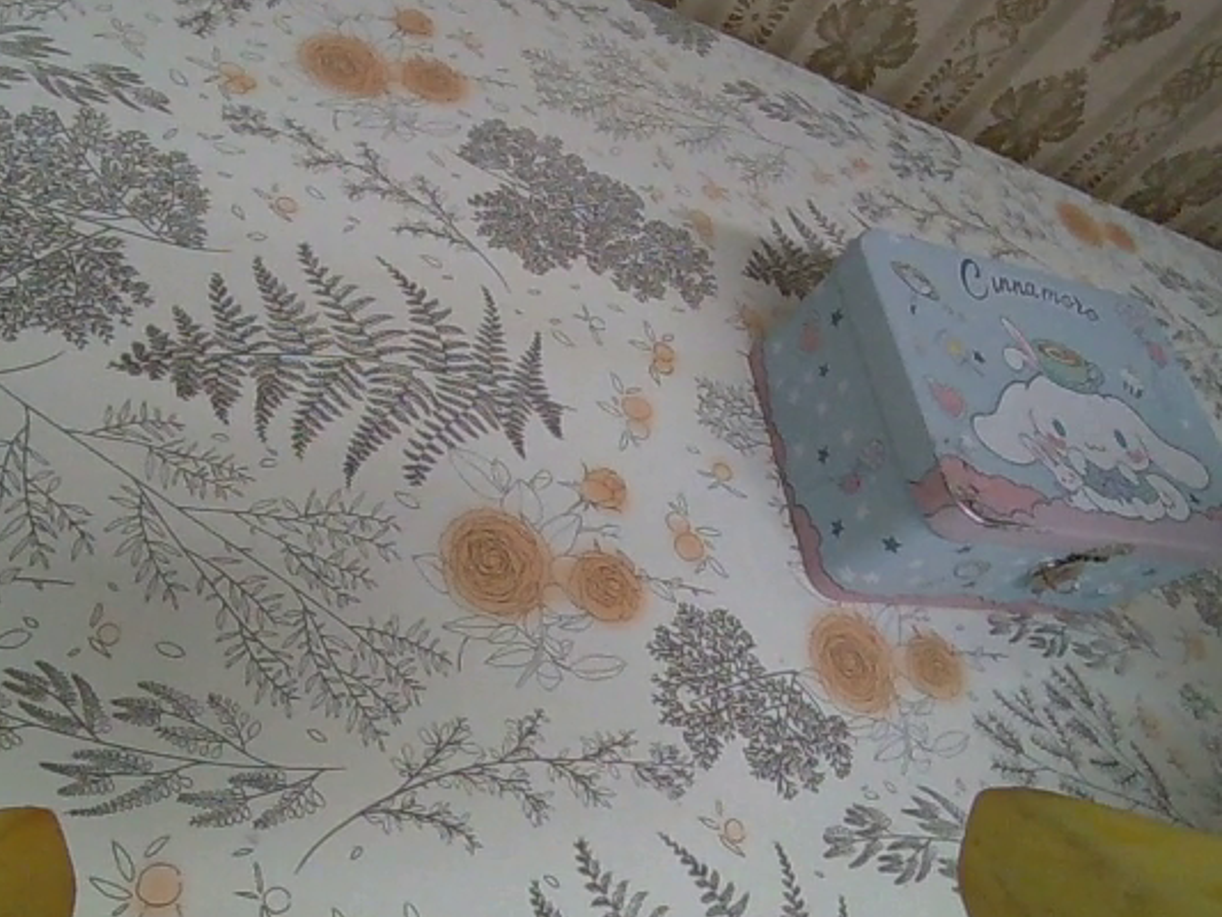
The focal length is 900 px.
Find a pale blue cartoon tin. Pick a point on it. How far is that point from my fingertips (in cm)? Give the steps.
Where the fingertips would meet: at (513, 843), depth ≈ 9.4 cm
Pale blue cartoon tin: at (996, 441), depth ≈ 31.3 cm
Ahead = object depth - fingertip depth = 31.3 - 9.4 = 21.9 cm
Right of the fingertips ≈ 17.5 cm
Down from the fingertips ≈ -6.1 cm
Straight-line distance = √(ahead² + right² + down²) = √(21.9² + 17.5² + (-6.1)²) = 28.7 cm
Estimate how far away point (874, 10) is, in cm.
53.2
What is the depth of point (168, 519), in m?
0.266
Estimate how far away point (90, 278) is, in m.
0.293
